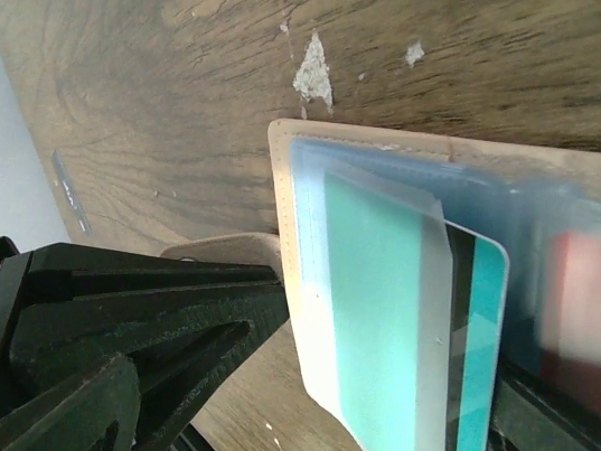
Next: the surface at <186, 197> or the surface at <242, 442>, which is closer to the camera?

The surface at <186, 197>

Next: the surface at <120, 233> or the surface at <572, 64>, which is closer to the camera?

The surface at <572, 64>

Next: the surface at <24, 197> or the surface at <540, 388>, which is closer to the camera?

The surface at <540, 388>

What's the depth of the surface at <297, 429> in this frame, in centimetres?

19.9 cm

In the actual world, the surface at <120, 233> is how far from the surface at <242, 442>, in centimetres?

17.3 cm

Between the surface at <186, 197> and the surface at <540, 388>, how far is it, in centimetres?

16.4 cm

